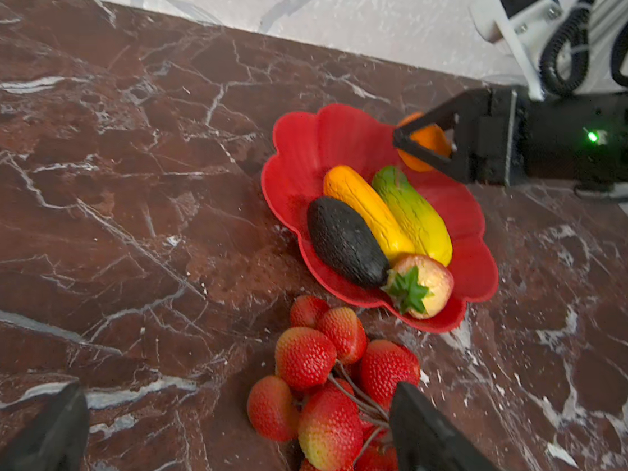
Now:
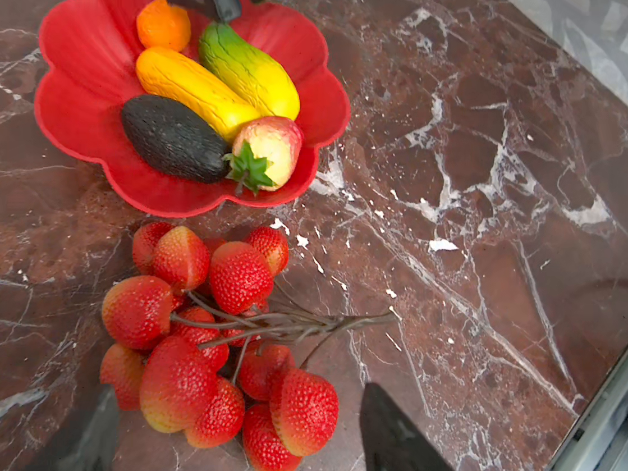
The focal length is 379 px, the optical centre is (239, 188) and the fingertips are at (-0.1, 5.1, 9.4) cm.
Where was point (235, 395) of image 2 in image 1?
out of view
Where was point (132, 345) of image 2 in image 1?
[297, 381]
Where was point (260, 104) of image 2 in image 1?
[418, 243]
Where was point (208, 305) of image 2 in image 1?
[353, 383]
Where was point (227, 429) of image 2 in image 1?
out of view
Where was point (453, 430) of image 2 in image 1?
out of view
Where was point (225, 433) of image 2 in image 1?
out of view
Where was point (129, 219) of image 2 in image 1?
[287, 286]
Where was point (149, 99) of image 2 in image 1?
[337, 202]
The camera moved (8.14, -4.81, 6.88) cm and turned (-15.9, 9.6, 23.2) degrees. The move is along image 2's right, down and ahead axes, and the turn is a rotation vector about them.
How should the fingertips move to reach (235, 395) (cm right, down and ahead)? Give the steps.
Same point in image 1: out of view, so can't triangulate
Depth ≈ 22.5 cm
Right of the camera ≈ -0.2 cm
Down from the camera ≈ 11.5 cm
Offset = (right, down, depth) - fingertips = (-0.2, 11.5, 22.5) - (-0.1, 5.1, 9.4) = (-0.1, 6.4, 13.1) cm
Between the fingers? no
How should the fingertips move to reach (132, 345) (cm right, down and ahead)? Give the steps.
Same point in image 1: (297, 381)
Lens distortion: small
With the camera's turn undone = (297, 381) rotated by (15.9, -9.6, -23.2) degrees = (276, 240)
Parallax in x = 276 - 132 = 144 px
Pixels from centre = 276 - 239 = 37 px
Depth = (focal length · move right - pixels from centre · move ahead) / parallax = (379 · 8.14 - 37 · 6.88) / 144 = (3085.06 - 254.56) / 144 = 2830.5 / 144 = 19.7 cm
Right of the camera ≈ -5.5 cm
Down from the camera ≈ 7.6 cm
Offset = (right, down, depth) - fingertips = (-5.5, 7.6, 19.7) - (-0.1, 5.1, 9.4) = (-5.4, 2.5, 10.3) cm
Between the fingers? no
